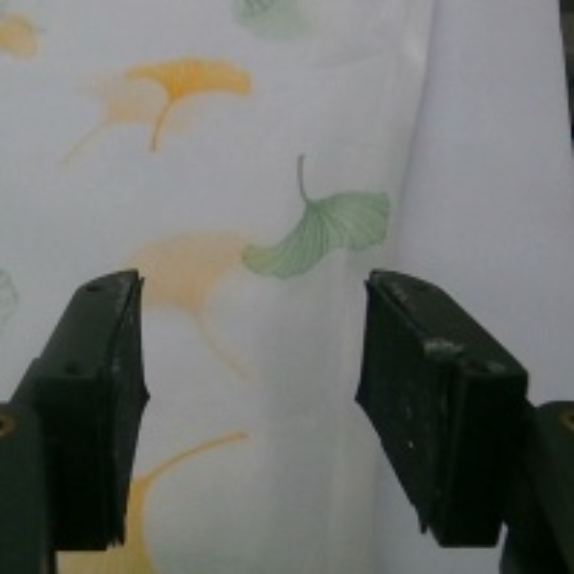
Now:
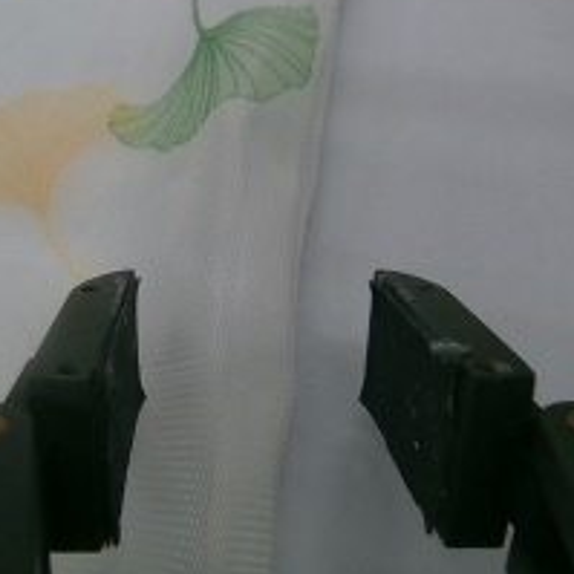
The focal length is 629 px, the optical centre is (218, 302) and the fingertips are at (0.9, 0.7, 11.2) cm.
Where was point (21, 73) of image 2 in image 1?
[176, 219]
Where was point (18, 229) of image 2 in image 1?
[180, 325]
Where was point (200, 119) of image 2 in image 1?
[314, 260]
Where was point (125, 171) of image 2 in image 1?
[256, 291]
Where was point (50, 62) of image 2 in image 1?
[197, 212]
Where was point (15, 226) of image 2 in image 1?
[177, 323]
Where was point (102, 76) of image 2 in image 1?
[234, 225]
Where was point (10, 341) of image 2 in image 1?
[180, 407]
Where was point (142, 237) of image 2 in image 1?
[272, 337]
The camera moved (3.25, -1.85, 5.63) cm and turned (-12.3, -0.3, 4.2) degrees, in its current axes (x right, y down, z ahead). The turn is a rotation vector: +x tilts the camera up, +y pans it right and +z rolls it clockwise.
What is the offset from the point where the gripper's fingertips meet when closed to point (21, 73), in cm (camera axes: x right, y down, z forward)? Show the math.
In image 1: (176, 219)
Lens distortion: small
With the camera's turn undone = (176, 219) rotated by (12.3, 0.3, -4.2) degrees = (166, 79)
Shift in x = 166 - 21 = 145 px
Pixels from centre = 166 - 218 = -52 px
Depth = (focal length * move right - pixels from centre * move ahead) / shift = (629 * 3.25 - (-52) * 5.63) / 145 = (2044.25 - (-292.76)) / 145 = 2337.01 / 145 = 16.1 cm
Right of the camera = (x - centre x) * depth / focal length = (21 - 218) * 16.1 / 629 = -5.0 cm
Down from the camera = (y - centre y) * depth / focal length = (73 - 302) * 16.1 / 629 = -5.9 cm
From the fingertips = (right, down, depth) - fingertips = (-5.0, -5.9, 16.1) - (0.9, 0.7, 11.2) = (-5.9, -6.6, 4.9) cm
Would closing now pinch that exact spot? no
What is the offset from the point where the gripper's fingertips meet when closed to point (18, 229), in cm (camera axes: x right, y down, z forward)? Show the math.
In image 1: (180, 325)
Lens distortion: small
With the camera's turn undone = (180, 325) rotated by (12.3, 0.3, -4.2) degrees = (180, 192)
Shift in x = 180 - 18 = 162 px
Pixels from centre = 180 - 218 = -38 px
Depth = (focal length * move right - pixels from centre * move ahead) / shift = (629 * 3.25 - (-38) * 5.63) / 162 = (2044.25 - (-213.94)) / 162 = 2258.19 / 162 = 13.9 cm
Right of the camera = (x - centre x) * depth / focal length = (18 - 218) * 13.9 / 629 = -4.4 cm
Down from the camera = (y - centre y) * depth / focal length = (229 - 302) * 13.9 / 629 = -1.6 cm
From the fingertips = (right, down, depth) - fingertips = (-4.4, -1.6, 13.9) - (0.9, 0.7, 11.2) = (-5.3, -2.3, 2.7) cm
Would closing now pinch that exact spot? no
